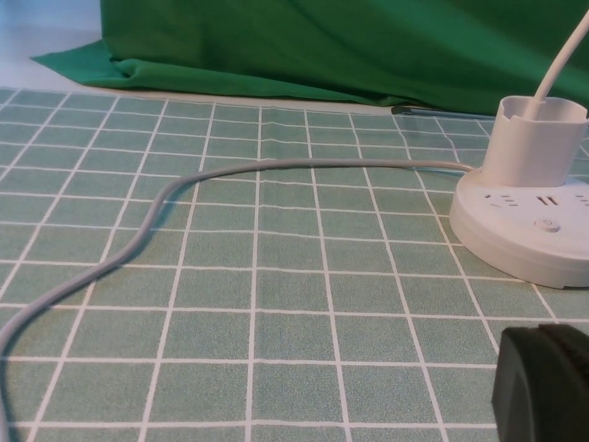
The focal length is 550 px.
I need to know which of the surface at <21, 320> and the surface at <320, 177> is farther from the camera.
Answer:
surface at <320, 177>
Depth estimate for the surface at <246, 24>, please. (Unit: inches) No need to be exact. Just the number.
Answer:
24
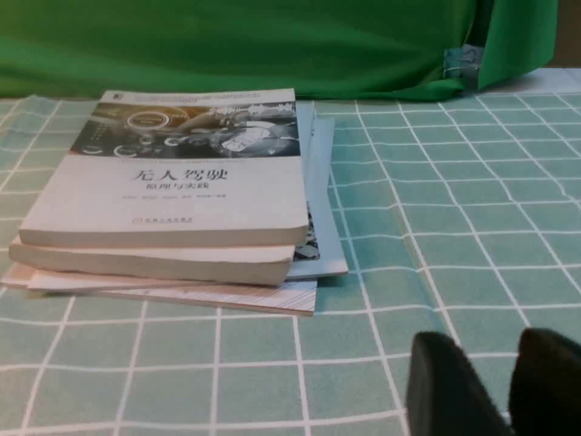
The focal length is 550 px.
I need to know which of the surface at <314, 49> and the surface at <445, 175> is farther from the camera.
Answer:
surface at <314, 49>
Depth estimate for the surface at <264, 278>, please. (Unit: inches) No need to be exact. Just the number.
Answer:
14
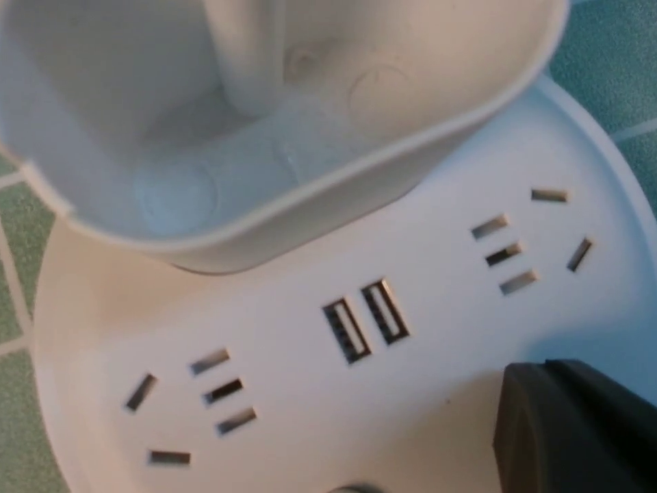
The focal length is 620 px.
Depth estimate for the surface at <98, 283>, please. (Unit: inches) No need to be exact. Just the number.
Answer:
4
